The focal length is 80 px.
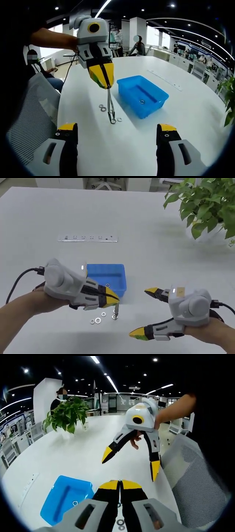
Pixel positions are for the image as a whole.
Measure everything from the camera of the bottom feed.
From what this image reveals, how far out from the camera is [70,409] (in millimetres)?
425

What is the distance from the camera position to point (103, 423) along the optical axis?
1009mm

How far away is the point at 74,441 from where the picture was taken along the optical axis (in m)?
0.530

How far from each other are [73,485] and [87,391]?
5.836m

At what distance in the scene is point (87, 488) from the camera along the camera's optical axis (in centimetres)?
19.6

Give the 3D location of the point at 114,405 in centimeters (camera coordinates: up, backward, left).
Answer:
(290.1, -555.0, 24.0)

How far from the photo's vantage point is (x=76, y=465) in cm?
31.9

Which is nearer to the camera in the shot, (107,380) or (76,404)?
(76,404)

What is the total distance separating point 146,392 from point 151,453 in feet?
21.520

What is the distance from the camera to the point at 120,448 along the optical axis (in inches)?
9.17

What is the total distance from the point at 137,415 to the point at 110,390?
6188 mm

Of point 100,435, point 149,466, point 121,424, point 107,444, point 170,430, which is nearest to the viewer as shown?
point 149,466

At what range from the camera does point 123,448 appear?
447 mm

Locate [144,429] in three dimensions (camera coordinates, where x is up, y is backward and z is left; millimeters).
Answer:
(39, -197, -68)

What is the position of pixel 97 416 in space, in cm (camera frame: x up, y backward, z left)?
(54.8, -152.1, 40.8)

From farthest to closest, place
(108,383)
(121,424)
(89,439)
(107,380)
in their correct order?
(108,383), (107,380), (121,424), (89,439)

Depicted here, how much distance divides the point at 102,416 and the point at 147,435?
1.555m

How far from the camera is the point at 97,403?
171.2 centimetres

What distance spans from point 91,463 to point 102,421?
846mm

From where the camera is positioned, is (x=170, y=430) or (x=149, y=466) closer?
(x=149, y=466)

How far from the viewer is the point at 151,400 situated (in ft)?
0.534

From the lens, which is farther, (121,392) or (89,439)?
(121,392)

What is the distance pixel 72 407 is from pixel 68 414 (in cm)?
6.5
